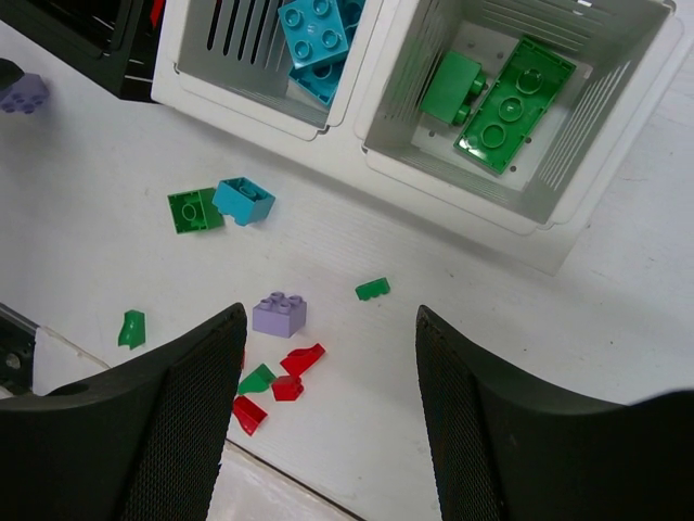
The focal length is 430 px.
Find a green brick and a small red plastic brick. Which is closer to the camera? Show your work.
Green brick: pixel (534, 75), depth ≈ 22.4 cm
Small red plastic brick: pixel (297, 363), depth ≈ 34.6 cm
Comparison: 22.4 < 34.6
Answer: green brick
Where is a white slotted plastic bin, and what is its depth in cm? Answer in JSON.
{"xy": [374, 143], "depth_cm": 17.9}
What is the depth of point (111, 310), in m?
0.421
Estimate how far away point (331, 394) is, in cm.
36.1
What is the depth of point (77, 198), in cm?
39.6
